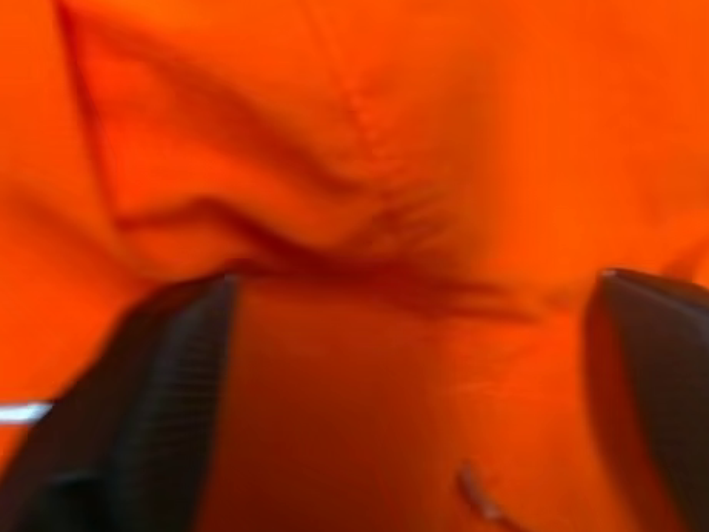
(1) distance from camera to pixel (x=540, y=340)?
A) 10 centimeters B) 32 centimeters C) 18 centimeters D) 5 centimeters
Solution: A) 10 centimeters
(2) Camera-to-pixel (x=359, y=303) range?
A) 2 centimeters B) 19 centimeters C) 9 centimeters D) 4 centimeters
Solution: C) 9 centimeters
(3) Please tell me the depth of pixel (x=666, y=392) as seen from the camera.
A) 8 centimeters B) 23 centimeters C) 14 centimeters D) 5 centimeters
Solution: A) 8 centimeters
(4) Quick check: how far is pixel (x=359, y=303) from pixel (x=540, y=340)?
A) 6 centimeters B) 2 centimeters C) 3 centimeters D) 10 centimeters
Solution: C) 3 centimeters
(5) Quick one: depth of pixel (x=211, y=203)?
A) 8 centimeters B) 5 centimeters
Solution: A) 8 centimeters
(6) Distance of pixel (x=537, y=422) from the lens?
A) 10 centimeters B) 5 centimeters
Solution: A) 10 centimeters
